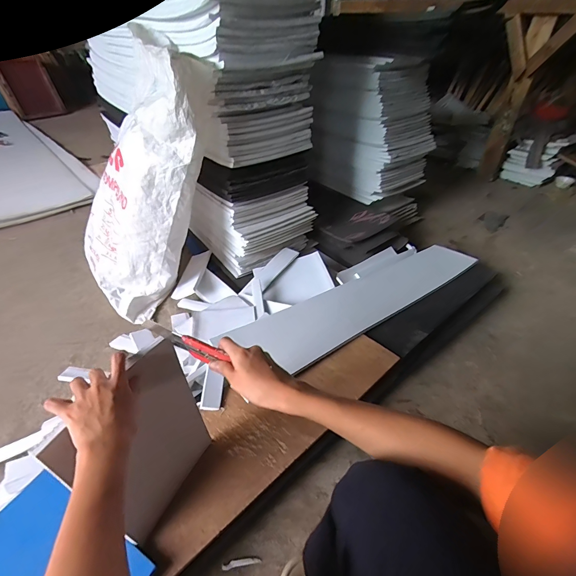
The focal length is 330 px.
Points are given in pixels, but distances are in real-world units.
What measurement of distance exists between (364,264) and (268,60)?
0.62 meters

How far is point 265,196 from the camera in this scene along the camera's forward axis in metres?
1.01

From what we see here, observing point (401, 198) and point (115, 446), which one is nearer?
point (115, 446)

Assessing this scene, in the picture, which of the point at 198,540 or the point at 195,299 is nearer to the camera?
the point at 198,540

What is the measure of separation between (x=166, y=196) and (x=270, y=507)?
738 millimetres

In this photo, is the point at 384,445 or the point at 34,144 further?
the point at 34,144

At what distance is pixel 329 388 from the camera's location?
2.360 ft

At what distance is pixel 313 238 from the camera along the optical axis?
1252mm

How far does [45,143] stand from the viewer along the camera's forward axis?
7.113 ft

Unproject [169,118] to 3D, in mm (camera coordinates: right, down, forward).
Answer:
(-267, -381, 736)

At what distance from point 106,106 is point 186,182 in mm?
1219

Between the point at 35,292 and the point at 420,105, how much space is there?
145.3 centimetres

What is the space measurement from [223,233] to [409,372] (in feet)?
2.32

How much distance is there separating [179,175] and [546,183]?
2073mm

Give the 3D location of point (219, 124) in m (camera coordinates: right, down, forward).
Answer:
(-0.176, -0.420, 0.838)

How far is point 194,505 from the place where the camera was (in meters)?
0.56

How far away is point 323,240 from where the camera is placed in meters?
1.21

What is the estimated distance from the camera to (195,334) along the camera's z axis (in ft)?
2.74

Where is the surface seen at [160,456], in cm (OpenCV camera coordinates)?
(-22.1, 29.3, 56.8)

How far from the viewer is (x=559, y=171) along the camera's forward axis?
1799 millimetres

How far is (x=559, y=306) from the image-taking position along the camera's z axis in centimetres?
124.0

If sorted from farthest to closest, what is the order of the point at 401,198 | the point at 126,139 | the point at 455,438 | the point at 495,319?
the point at 401,198, the point at 495,319, the point at 126,139, the point at 455,438

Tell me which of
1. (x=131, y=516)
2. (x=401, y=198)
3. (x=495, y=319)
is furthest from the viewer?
(x=401, y=198)
